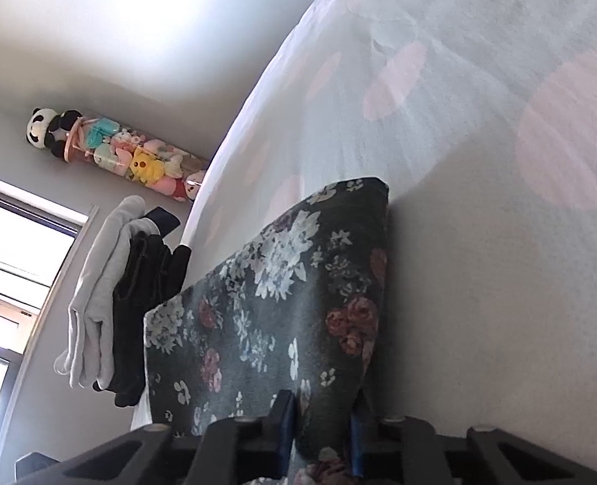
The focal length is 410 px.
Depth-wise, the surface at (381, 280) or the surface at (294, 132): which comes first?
the surface at (381, 280)
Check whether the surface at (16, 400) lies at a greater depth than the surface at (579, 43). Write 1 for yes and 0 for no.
1
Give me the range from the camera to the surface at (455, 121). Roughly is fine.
about 16 centimeters
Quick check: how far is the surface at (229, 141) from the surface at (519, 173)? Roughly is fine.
about 84 centimeters
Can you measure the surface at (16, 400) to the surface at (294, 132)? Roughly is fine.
about 157 centimeters
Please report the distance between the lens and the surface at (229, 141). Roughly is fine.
about 90 centimeters
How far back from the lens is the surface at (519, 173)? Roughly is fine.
about 11 centimeters
